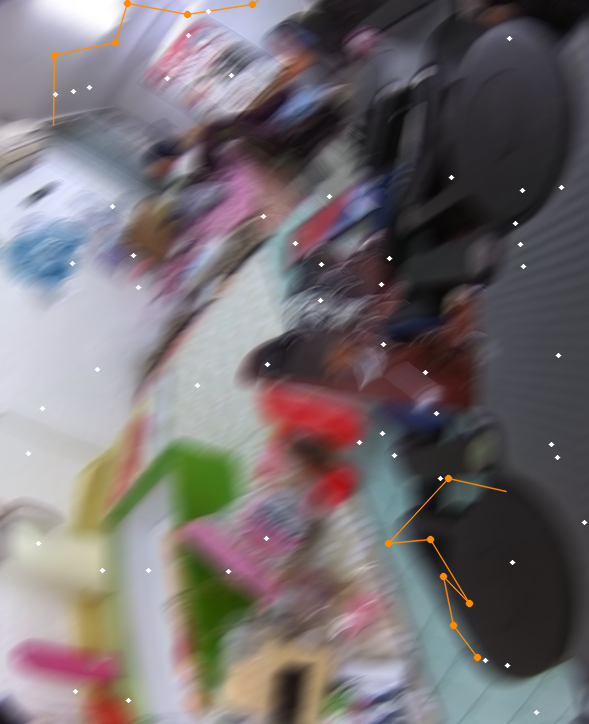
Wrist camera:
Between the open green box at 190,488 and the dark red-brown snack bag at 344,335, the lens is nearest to the dark red-brown snack bag.
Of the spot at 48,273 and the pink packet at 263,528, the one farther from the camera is the spot at 48,273.
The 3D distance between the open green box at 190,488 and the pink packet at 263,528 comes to 0.09 metres.
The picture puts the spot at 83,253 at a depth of 1.17 metres.
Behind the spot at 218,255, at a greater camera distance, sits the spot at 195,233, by 0.36 metres.
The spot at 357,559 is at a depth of 0.18 metres.
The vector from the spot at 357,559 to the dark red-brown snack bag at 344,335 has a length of 0.14 metres.
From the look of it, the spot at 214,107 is 2.01 metres from the camera.
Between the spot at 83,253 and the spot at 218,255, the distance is 0.80 metres.
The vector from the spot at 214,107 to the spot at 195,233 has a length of 1.62 metres.
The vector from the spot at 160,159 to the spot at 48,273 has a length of 2.09 metres.
